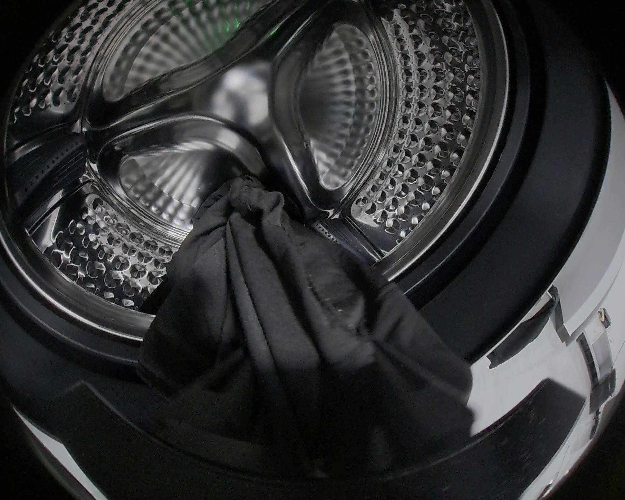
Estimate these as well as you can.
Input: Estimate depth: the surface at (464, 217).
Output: 9.1cm
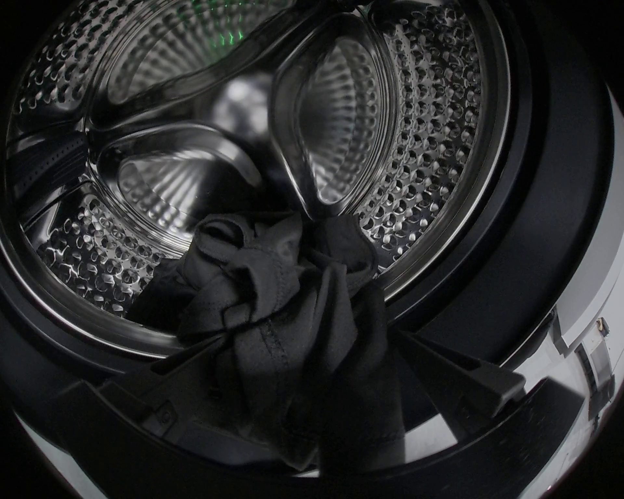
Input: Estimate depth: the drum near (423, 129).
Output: 19.7cm
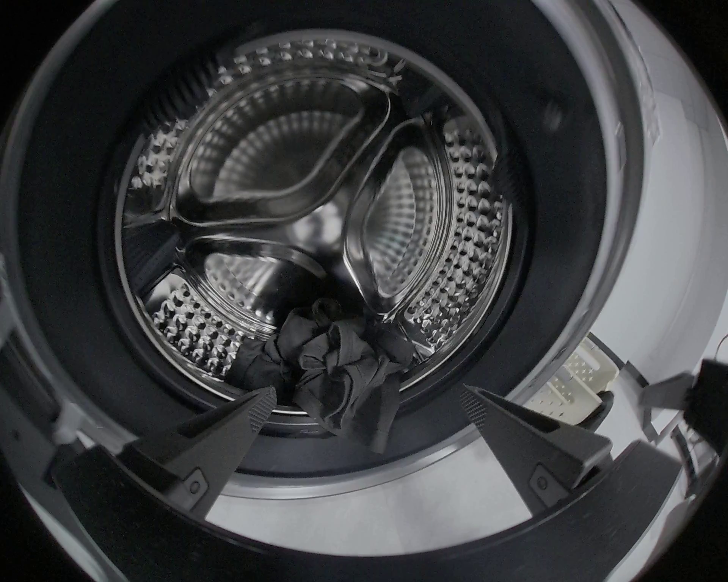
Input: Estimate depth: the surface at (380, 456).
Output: 16.0cm
